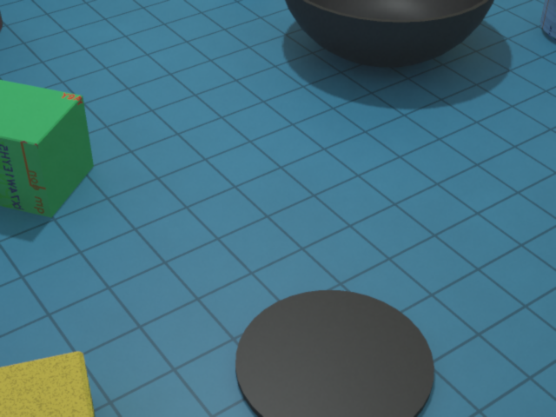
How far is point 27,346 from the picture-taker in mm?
457

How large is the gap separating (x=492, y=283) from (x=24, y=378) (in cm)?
25.5

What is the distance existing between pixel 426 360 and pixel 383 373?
0.95 inches

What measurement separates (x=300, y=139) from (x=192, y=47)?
0.15 m

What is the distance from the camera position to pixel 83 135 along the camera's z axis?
553 millimetres

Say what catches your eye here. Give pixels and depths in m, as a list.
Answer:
- coaster [334, 359]: 0.446 m

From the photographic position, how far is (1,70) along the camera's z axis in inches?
26.30

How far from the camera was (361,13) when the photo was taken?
731mm

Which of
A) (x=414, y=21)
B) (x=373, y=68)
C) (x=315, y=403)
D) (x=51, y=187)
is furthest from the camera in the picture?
(x=373, y=68)

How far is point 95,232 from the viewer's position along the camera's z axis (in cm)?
52.6

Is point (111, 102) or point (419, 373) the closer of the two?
point (419, 373)

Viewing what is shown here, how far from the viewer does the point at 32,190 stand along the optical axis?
0.53 meters

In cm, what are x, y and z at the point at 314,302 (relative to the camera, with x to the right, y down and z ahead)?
(2.0, 5.1, 47.7)

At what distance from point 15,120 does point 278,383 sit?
0.731 feet

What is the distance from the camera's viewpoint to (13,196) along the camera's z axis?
1.752ft

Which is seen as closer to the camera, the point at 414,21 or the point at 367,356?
the point at 367,356

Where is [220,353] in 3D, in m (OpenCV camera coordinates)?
(-0.030, 0.074, 0.454)

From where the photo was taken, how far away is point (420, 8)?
0.73m
